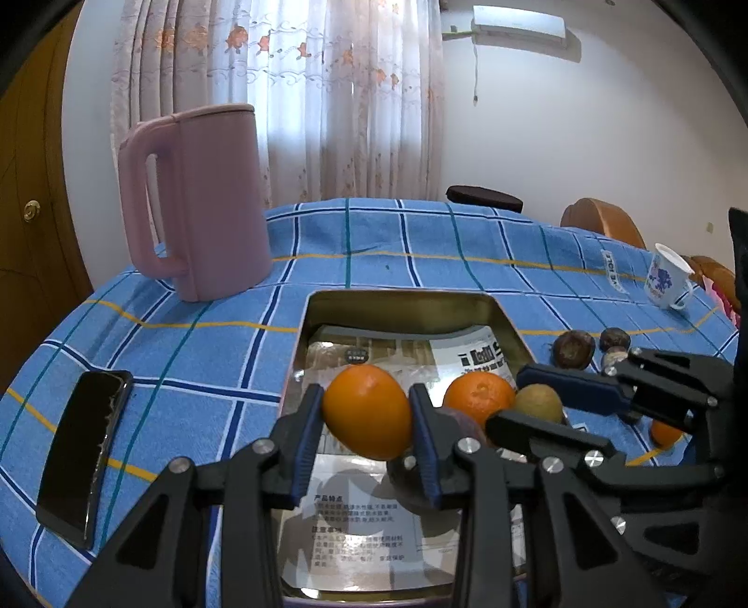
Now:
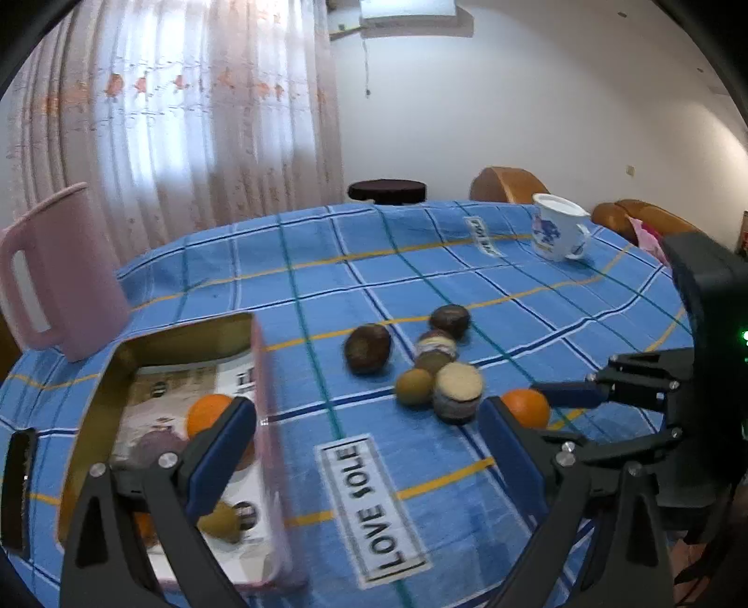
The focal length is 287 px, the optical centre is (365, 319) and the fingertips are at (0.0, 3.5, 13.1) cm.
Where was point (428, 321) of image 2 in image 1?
[600, 338]
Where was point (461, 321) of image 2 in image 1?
[626, 344]
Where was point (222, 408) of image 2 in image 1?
[502, 388]
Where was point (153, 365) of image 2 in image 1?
[341, 326]
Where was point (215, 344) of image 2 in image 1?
[421, 318]
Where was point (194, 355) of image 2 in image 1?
[395, 325]
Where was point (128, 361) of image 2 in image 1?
[312, 315]
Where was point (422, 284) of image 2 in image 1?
[581, 304]
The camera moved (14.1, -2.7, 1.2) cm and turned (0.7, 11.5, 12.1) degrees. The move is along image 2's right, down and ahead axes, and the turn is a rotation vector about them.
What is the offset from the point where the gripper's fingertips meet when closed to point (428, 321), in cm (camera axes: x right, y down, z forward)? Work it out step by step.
In image 1: (600, 338)
Lens distortion: too large to triangulate
Estimated depth ≈ 25.7 cm
Right of the camera ≈ 5.8 cm
Down from the camera ≈ 0.1 cm
From the fingertips = (right, down, depth) - fingertips = (5.8, 0.1, 25.7) - (0.0, 3.5, 13.1) = (5.8, -3.4, 12.6) cm
Between the fingers? no
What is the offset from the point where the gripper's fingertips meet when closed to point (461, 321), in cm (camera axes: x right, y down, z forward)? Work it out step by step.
In image 1: (626, 344)
Lens distortion: too large to triangulate
Estimated depth ≈ 24.4 cm
Right of the camera ≈ 8.5 cm
Down from the camera ≈ 0.1 cm
From the fingertips = (right, down, depth) - fingertips = (8.5, 0.1, 24.4) - (0.0, 3.5, 13.1) = (8.5, -3.4, 11.3) cm
Between the fingers? no
